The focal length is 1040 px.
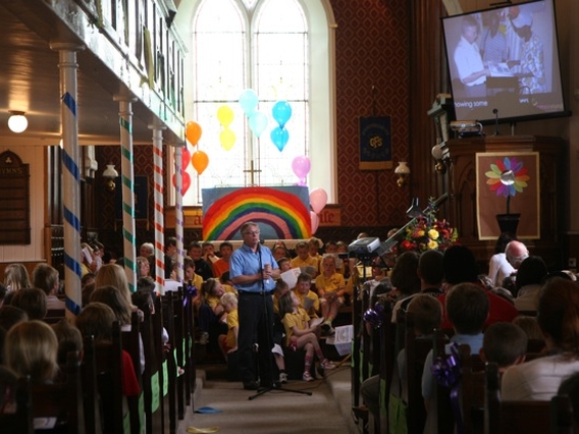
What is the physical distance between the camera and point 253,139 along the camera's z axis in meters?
21.3

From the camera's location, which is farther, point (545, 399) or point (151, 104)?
point (151, 104)

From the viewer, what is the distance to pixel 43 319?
6437 mm

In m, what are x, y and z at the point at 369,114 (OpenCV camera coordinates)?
(1.61, -2.06, 20.90)

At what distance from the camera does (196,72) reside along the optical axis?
2132 cm

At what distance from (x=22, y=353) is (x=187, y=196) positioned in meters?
17.1

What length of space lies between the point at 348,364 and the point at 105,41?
512cm

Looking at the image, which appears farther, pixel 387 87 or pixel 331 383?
pixel 387 87

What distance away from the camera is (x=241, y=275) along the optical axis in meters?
9.94

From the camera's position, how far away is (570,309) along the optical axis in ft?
11.8

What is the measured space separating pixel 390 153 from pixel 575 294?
17297 millimetres

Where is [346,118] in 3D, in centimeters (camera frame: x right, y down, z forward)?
(114, -198, 2089)

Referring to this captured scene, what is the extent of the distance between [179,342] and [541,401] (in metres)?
5.97

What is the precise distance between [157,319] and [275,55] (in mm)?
15434

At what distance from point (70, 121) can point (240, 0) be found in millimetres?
14822

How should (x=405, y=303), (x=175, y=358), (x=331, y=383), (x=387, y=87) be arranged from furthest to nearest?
(x=387, y=87) → (x=331, y=383) → (x=175, y=358) → (x=405, y=303)

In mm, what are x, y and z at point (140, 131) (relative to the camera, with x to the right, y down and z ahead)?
(-2097, -1195, 14603)

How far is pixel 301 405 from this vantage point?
9469 mm

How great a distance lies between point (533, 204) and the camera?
13.8 metres

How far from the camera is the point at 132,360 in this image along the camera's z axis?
18.1 ft

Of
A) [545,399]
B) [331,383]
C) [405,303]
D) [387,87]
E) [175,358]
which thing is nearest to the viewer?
[545,399]

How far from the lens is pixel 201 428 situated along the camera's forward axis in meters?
8.37
